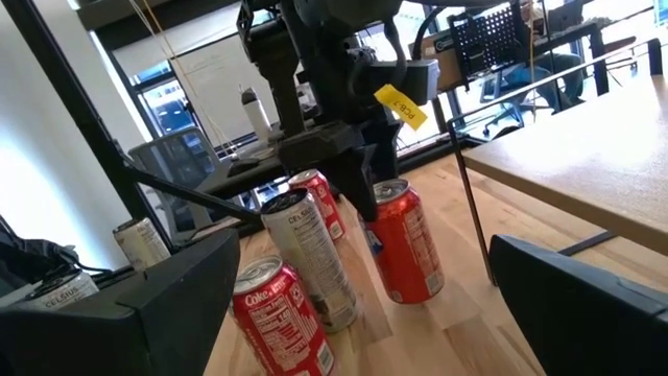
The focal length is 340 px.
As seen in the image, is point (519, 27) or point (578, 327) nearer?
point (578, 327)

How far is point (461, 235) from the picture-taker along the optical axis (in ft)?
1.512

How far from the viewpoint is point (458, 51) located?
7.631 ft

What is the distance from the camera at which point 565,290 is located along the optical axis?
0.078 m

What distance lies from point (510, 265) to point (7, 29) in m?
3.778

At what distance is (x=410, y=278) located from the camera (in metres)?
0.341

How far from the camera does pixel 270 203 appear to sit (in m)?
0.359

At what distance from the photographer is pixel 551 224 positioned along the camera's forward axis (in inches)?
16.29

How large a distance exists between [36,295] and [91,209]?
324.0 cm

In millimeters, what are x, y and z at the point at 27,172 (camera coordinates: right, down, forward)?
(-2342, -123, 2516)

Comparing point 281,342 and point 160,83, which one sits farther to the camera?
point 160,83

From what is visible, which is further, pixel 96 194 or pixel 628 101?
pixel 96 194

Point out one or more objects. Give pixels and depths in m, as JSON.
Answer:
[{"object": "shelf", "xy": [585, 157], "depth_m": 0.220}]

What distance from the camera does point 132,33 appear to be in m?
3.212

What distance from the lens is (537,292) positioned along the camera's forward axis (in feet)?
0.287

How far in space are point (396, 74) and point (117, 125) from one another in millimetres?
3694

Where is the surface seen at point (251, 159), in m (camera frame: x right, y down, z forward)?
(-0.342, -0.114, 1.295)

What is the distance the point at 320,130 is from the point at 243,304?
15.5 cm
